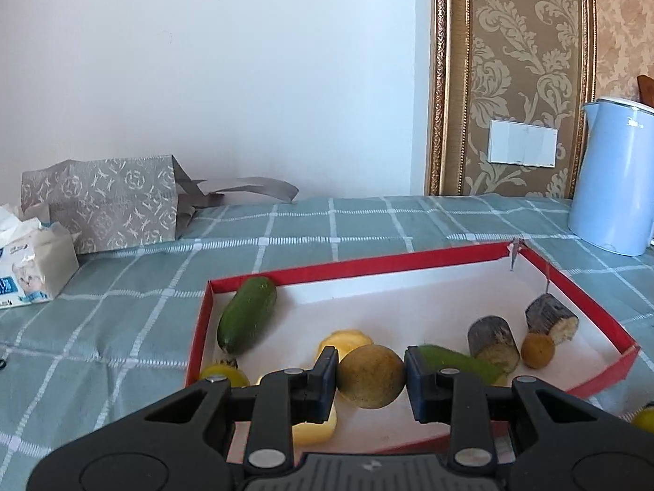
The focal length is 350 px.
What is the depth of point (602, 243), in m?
0.452
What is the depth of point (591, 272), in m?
0.388
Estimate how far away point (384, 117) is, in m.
0.689
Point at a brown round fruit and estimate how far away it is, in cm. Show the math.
Position in the image: (370, 376)
Endpoints: (348, 353), (394, 399)
Apparent size = sqrt((394 - 348)^2 + (399 - 353)^2) = 65 px
Real size ≈ 2.6 cm
Distance from the camera = focal length * real size / apparent size = 350 * 2.6 / 65 = 14.0 cm
